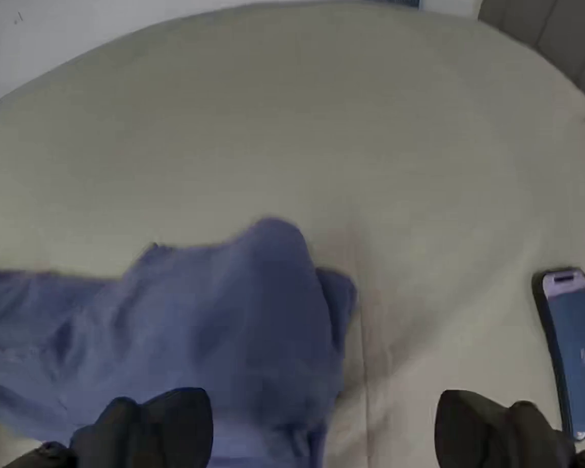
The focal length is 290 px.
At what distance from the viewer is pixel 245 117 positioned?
310 millimetres

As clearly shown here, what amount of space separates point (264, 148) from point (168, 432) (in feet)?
0.828

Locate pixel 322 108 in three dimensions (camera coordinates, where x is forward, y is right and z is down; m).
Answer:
(0.309, 0.031, -0.143)

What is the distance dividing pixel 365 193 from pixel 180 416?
0.212 m

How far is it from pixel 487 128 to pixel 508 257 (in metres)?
0.175

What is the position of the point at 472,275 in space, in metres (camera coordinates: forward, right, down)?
(0.193, 0.139, 0.030)

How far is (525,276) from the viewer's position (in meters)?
0.187

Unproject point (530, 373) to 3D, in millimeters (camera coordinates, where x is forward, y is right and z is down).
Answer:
(149, 177, 102)

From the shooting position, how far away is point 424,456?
0.439 ft

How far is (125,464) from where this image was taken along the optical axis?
4.9cm

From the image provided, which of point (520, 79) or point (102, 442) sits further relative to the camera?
point (520, 79)

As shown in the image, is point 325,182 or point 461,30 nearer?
point 325,182

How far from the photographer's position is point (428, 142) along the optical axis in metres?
0.268

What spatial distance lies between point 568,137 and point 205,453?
49.8 centimetres

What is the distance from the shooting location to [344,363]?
6.80 inches

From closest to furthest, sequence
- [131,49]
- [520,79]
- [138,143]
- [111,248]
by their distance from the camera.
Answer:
[111,248]
[138,143]
[520,79]
[131,49]

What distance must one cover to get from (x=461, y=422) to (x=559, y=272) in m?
0.219

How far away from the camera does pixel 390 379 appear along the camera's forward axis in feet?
0.537

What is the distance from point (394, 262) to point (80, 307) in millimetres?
262

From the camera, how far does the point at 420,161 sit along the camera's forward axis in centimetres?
25.5

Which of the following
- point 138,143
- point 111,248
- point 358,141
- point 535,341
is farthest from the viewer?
point 138,143

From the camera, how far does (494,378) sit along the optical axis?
6.02 inches

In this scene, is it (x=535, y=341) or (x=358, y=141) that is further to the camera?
(x=358, y=141)
